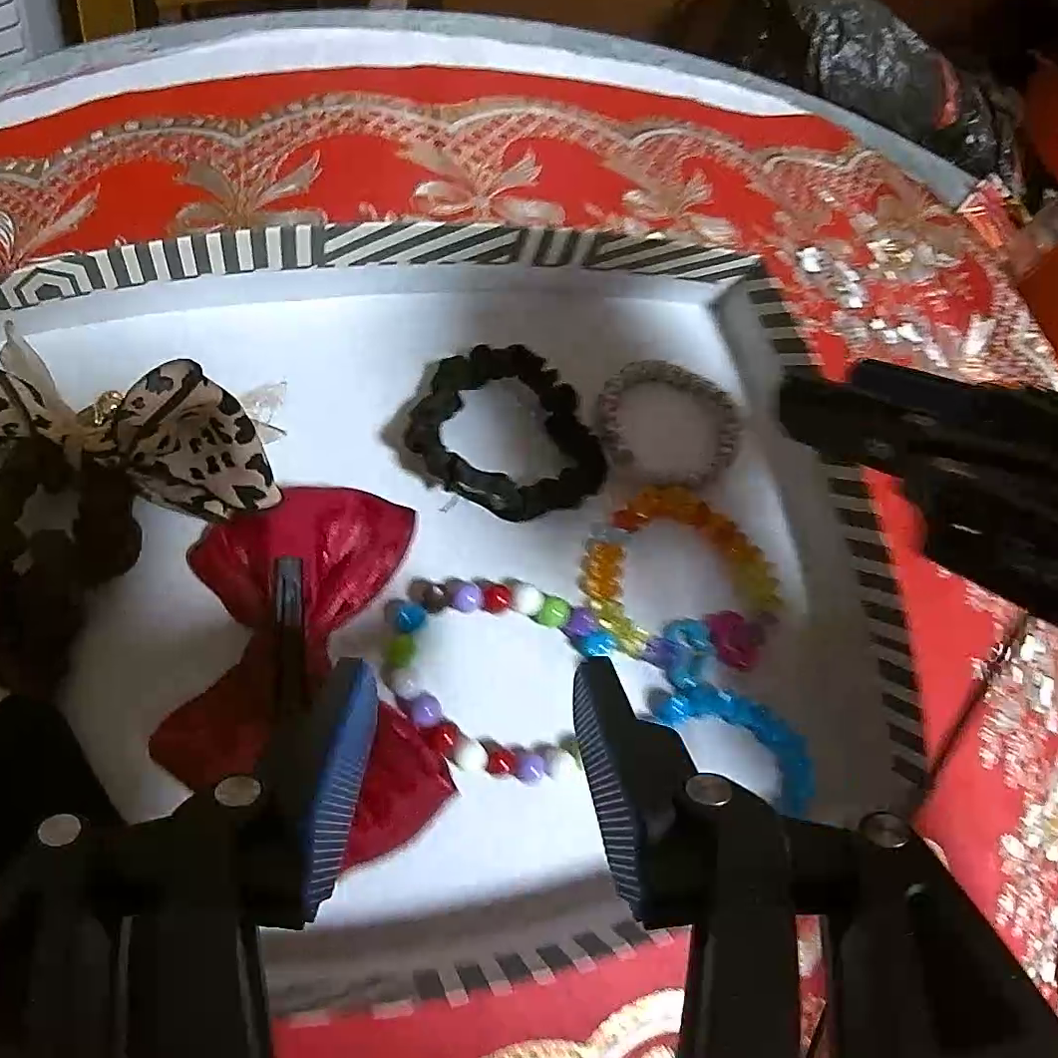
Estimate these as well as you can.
Input: would the black scrunchie located at (x=457, y=376) be more than 3.3 inches across
Output: No.
